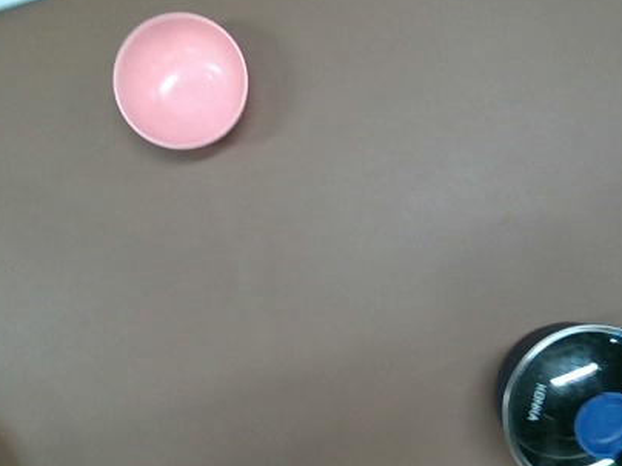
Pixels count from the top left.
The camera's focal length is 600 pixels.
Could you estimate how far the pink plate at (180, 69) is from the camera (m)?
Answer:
roughly 0.627 m
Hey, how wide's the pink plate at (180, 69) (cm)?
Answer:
roughly 13.5 cm
